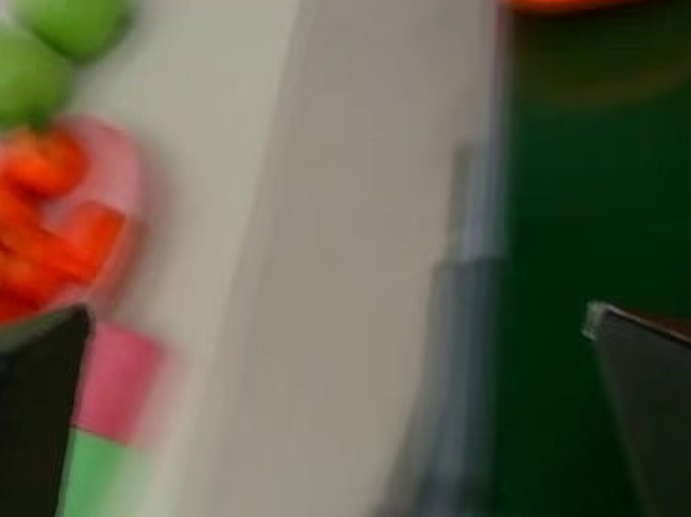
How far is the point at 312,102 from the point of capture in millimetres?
376

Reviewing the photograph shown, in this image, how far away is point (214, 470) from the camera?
27.5cm

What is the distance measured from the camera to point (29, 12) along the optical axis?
45.0cm

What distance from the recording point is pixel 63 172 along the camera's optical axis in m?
0.380

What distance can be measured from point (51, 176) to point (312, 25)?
16.2cm

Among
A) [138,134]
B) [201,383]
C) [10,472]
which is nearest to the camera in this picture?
[10,472]

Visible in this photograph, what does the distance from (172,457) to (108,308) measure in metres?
0.088

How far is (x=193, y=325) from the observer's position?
318 mm

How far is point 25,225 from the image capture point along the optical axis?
1.156 ft

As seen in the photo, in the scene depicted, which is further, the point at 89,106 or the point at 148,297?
the point at 89,106

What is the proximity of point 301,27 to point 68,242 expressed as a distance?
0.175 m

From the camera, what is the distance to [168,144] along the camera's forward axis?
0.393m

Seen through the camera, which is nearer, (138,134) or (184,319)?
(184,319)

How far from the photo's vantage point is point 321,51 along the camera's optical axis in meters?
0.395

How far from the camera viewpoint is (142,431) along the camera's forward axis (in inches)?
11.62

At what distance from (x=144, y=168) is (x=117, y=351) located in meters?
0.118

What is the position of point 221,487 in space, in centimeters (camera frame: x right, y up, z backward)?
(-4.6, -8.5, -27.0)

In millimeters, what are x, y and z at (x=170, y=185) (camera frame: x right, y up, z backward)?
(-89, 37, -374)

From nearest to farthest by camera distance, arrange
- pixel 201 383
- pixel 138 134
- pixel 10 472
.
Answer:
pixel 10 472 < pixel 201 383 < pixel 138 134

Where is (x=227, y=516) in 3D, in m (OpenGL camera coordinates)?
(-0.043, -0.093, -0.262)

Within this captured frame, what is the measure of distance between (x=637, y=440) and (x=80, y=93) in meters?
0.425

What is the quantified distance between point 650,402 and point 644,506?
13 mm

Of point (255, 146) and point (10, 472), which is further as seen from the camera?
point (255, 146)
